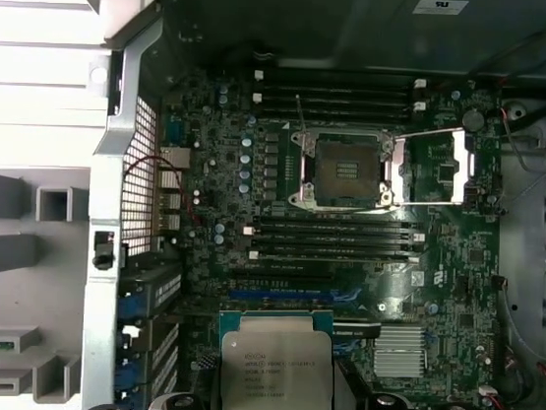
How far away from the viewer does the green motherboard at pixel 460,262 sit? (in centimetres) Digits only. 35.4
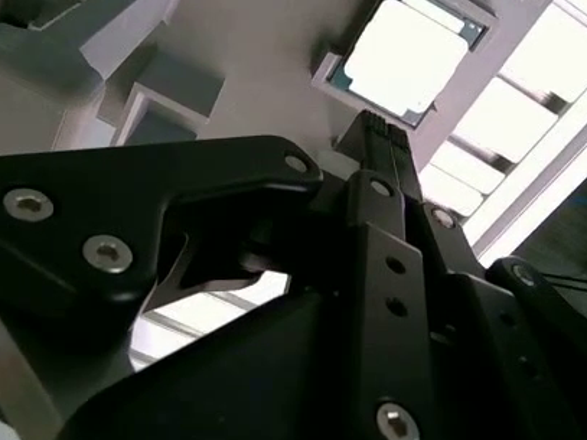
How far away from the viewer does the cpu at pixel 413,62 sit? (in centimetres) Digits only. 24.0
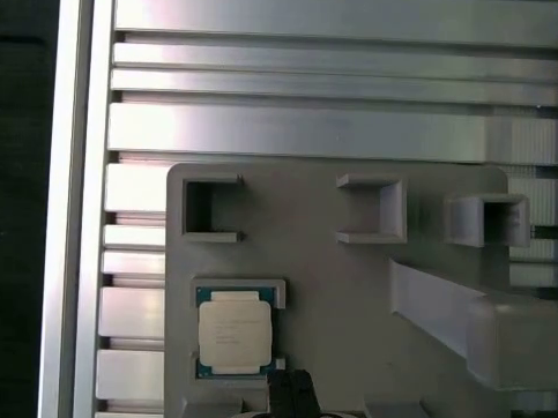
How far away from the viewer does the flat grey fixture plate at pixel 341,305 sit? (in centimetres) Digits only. 28.9
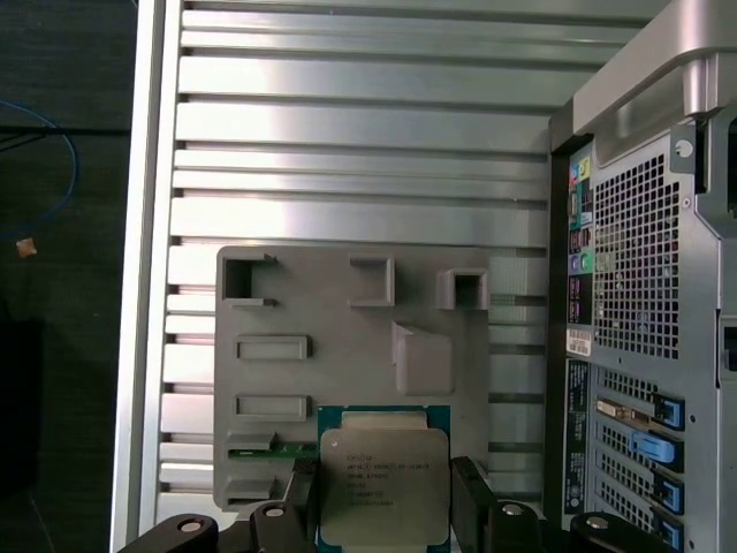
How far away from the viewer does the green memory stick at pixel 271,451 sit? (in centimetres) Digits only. 34.1
